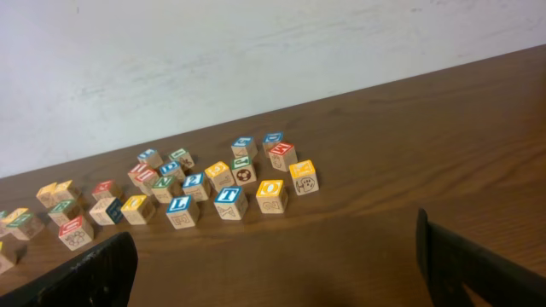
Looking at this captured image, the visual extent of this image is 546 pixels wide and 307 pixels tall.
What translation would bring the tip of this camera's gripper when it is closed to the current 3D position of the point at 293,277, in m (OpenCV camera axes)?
(0.023, 0.087, 0.173)

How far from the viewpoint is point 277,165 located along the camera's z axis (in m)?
0.420

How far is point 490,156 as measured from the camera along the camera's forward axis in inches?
13.19

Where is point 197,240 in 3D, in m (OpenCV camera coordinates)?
(-0.090, 0.110, 0.343)

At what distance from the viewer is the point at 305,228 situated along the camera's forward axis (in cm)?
31.6

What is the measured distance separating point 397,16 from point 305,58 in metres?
0.188

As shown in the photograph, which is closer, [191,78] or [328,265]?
[328,265]

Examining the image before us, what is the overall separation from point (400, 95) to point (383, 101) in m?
0.036

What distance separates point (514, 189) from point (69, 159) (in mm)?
855

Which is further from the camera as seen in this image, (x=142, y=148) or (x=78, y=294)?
(x=142, y=148)

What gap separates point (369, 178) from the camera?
14.11 inches

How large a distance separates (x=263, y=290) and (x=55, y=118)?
0.640 meters

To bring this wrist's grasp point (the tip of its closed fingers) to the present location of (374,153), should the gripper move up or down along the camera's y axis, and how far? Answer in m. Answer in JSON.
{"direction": "up", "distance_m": 0.032}

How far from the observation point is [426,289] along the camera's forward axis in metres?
0.228

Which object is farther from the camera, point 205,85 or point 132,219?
point 205,85

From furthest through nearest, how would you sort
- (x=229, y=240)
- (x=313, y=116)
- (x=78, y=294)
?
(x=313, y=116), (x=229, y=240), (x=78, y=294)

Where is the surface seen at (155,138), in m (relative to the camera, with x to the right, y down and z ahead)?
(-0.272, -0.032, 0.657)

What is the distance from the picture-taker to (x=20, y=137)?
652 millimetres

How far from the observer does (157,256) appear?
338 mm

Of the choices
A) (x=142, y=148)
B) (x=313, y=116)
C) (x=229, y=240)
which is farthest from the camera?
(x=142, y=148)

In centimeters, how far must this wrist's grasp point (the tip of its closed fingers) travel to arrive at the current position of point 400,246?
22.0

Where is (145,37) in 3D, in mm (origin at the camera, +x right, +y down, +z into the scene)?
(-246, -225, 541)

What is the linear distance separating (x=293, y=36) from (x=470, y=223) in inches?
17.04

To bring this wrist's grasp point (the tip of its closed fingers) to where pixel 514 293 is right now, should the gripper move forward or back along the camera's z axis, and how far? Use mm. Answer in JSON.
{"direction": "back", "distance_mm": 36}

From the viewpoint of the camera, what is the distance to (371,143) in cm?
42.1

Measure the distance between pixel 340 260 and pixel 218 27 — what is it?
467 millimetres

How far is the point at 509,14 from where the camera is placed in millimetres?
528
